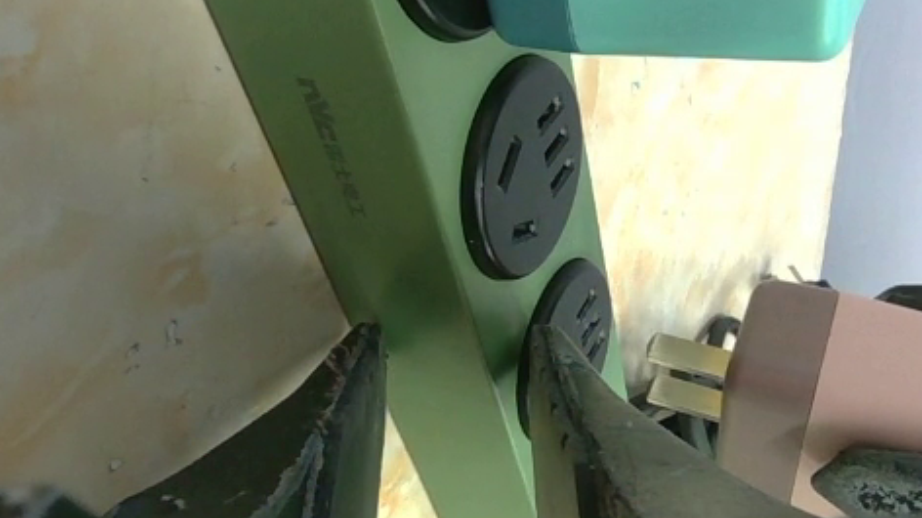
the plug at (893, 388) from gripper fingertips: 7.0 cm
